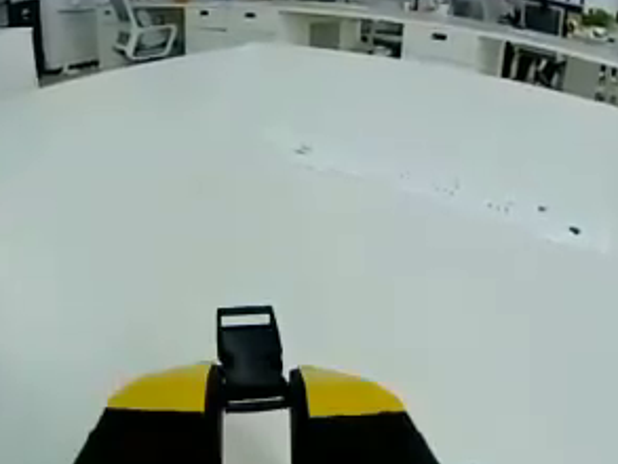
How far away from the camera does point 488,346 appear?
18.9 centimetres

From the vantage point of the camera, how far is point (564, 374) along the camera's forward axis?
0.171 meters

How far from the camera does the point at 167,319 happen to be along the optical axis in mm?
197

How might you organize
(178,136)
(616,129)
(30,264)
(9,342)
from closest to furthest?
1. (9,342)
2. (30,264)
3. (178,136)
4. (616,129)

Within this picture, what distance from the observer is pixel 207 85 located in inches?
22.95

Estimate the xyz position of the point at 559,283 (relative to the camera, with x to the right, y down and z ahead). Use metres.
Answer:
(0.146, 0.034, 0.227)

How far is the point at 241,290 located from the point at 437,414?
113 mm

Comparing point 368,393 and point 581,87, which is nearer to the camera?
point 368,393

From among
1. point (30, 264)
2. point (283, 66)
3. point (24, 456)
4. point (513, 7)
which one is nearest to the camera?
point (24, 456)

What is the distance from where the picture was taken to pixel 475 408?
6.29 inches

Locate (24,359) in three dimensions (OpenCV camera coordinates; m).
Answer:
(-0.122, 0.061, 0.161)

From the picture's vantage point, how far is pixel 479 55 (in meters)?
1.951

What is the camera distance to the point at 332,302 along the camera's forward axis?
215 mm

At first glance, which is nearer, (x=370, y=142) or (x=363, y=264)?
(x=363, y=264)

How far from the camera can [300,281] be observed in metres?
0.227

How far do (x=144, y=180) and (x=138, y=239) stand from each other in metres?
0.086

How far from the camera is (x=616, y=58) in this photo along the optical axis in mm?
1782

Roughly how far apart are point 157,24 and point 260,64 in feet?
9.374

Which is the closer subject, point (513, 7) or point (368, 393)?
point (368, 393)

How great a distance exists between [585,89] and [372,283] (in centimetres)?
438.9

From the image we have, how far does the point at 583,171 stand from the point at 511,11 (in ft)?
12.962

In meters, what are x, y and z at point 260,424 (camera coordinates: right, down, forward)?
(-0.016, 0.072, 0.153)

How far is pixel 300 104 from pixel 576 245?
13.81 inches
